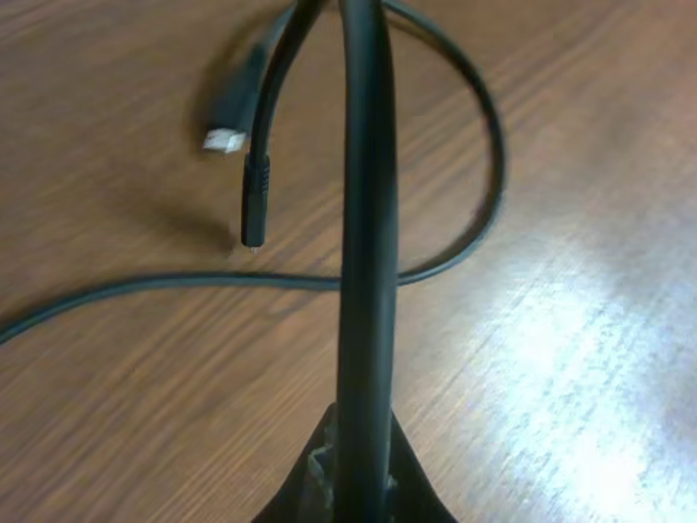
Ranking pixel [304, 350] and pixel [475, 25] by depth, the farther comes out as pixel [475, 25].
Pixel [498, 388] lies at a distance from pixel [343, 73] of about 18 centimeters.
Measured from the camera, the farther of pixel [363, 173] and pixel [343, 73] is pixel [343, 73].
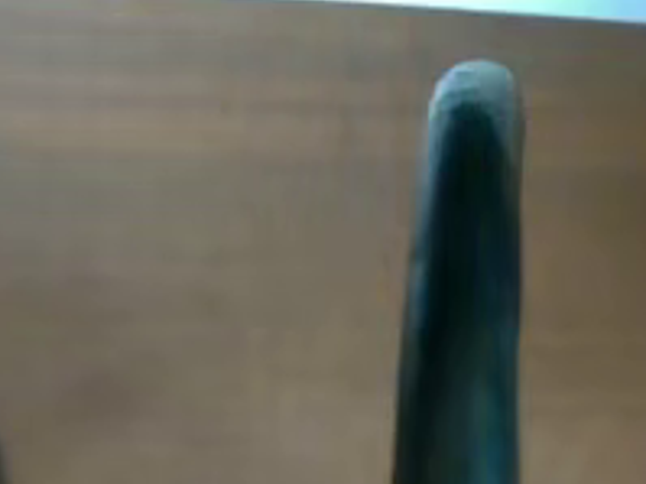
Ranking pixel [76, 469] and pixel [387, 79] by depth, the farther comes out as pixel [387, 79].
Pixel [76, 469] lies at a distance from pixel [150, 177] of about 19 centimeters.
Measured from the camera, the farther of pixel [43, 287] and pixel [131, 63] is pixel [131, 63].
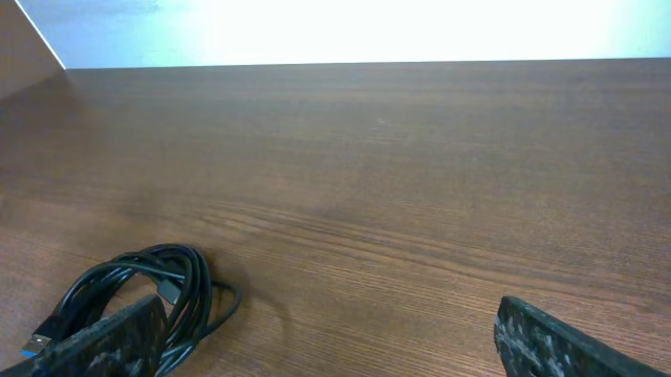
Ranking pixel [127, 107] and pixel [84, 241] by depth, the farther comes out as pixel [127, 107].
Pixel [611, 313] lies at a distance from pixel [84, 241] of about 48 centimeters.
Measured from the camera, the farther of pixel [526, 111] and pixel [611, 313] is pixel [526, 111].
